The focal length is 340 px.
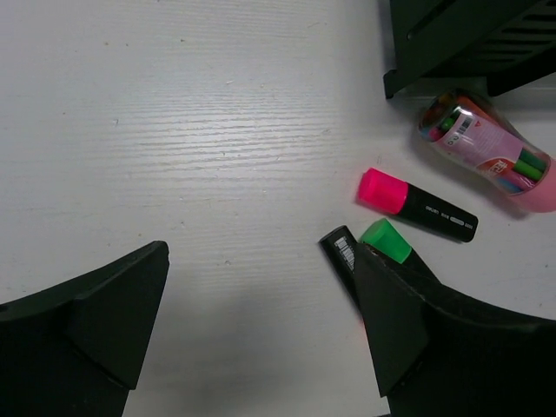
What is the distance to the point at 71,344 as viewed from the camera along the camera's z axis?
3.16 inches

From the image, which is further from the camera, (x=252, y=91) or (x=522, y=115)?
(x=522, y=115)

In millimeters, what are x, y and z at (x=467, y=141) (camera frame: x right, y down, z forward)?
(139, -50, 240)

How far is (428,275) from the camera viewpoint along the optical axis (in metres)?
0.262

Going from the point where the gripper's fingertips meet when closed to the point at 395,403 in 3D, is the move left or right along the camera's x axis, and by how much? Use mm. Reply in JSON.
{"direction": "right", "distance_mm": 42}

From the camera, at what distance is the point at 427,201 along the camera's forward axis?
26.1 centimetres

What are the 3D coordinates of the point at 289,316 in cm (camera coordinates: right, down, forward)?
(1.4, 7.8, 25.4)

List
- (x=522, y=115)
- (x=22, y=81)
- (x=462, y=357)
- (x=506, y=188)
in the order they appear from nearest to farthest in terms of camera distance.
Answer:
(x=462, y=357) < (x=22, y=81) < (x=506, y=188) < (x=522, y=115)

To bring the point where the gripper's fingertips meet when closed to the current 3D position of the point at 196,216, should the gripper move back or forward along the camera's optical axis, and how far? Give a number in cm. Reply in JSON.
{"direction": "forward", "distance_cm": 9.2}

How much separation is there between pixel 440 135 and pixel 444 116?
0.045ft

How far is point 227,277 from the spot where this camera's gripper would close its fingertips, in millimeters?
104

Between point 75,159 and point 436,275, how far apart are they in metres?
0.287

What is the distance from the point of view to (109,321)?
9.9cm

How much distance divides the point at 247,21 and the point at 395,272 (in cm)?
22.3

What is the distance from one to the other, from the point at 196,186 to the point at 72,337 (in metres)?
0.168

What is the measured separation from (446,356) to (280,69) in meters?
0.232

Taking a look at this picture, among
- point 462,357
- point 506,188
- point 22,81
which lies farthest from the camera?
point 506,188

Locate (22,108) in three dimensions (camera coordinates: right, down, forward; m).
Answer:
(-0.163, -0.068, 0.220)

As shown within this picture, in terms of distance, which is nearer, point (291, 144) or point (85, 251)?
point (85, 251)

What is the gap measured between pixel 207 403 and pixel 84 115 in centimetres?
21.7

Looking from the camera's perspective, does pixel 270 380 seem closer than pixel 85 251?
No

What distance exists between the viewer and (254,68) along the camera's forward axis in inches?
9.89

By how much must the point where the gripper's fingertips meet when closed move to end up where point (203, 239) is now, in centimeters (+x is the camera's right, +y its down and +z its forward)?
(-4.3, 0.3, 9.3)

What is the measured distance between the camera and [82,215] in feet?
0.743

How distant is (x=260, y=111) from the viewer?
25.2cm

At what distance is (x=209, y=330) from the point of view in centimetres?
24.2

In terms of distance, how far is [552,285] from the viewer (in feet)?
0.997
